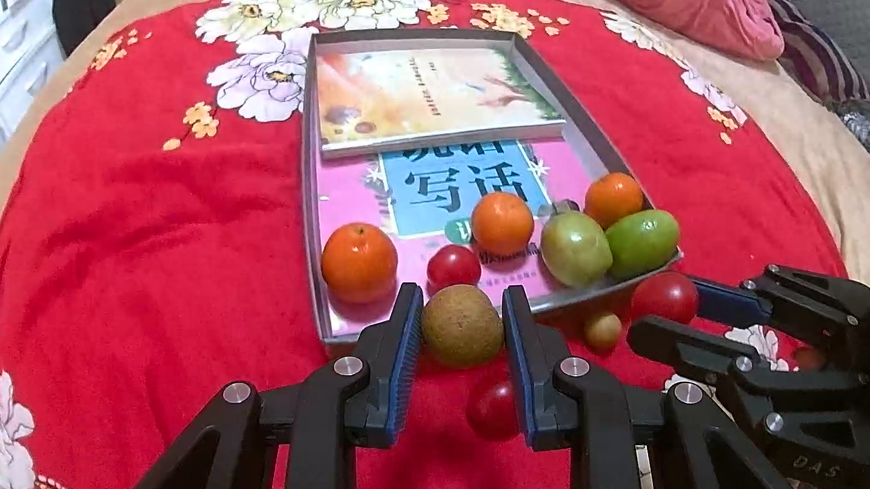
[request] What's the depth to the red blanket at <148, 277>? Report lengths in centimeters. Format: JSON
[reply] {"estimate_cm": 17.4}
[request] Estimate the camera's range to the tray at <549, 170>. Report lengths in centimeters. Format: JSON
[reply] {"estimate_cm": 29.1}
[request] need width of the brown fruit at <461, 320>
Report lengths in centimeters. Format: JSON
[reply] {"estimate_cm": 2.3}
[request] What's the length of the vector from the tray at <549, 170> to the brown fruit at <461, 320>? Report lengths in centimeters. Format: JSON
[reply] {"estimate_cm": 20.4}
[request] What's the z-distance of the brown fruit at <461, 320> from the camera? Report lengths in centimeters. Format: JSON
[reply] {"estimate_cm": 10.7}
